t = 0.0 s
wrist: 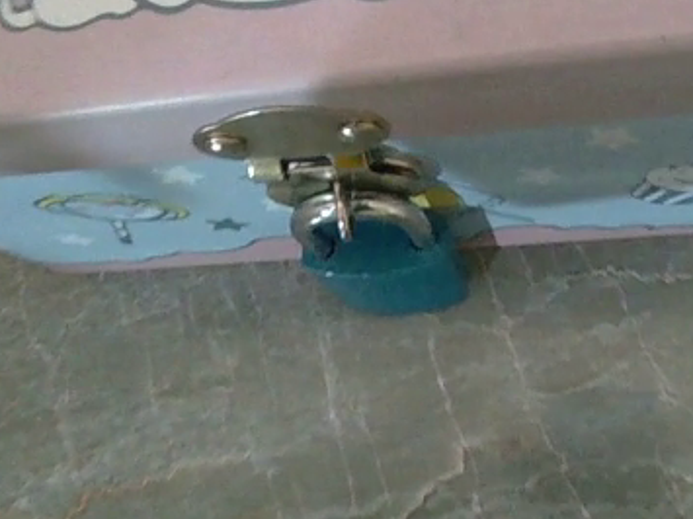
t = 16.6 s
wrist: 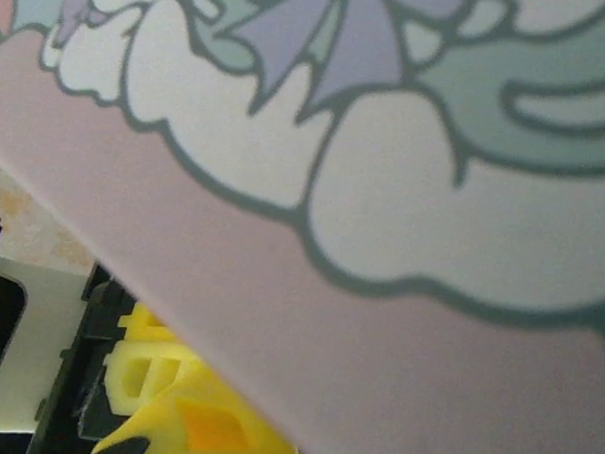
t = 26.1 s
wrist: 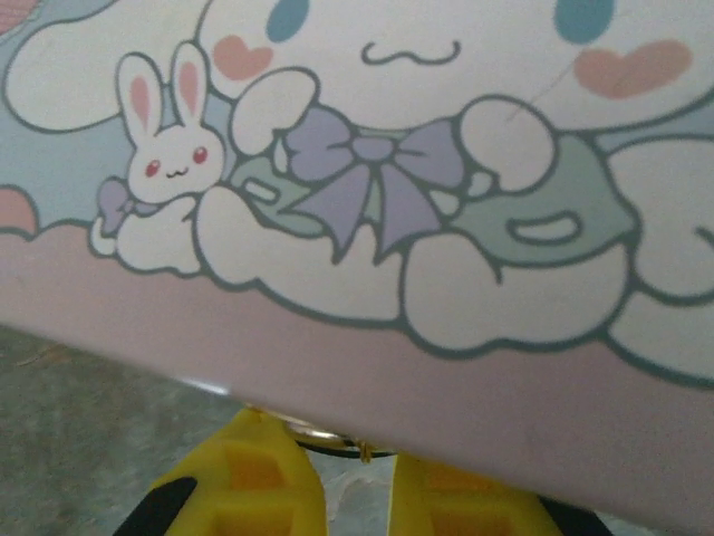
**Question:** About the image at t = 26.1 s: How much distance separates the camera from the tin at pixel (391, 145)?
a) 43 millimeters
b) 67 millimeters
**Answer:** b)

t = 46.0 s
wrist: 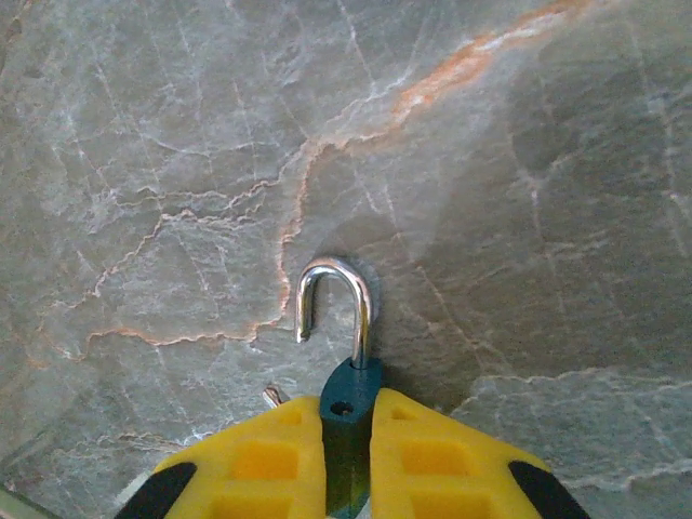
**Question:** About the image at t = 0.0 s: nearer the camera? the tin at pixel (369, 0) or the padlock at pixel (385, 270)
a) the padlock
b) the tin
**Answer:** b)

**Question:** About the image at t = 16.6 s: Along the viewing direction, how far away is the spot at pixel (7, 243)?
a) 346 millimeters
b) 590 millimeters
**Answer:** b)

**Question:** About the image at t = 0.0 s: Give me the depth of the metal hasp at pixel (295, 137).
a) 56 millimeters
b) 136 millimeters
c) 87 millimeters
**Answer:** c)

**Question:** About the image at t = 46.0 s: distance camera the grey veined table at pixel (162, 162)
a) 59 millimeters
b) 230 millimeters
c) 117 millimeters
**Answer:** c)

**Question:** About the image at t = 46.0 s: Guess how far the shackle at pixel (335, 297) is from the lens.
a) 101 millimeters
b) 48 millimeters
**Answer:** a)

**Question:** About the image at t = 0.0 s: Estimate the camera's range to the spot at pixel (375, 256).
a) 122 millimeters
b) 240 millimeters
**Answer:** a)

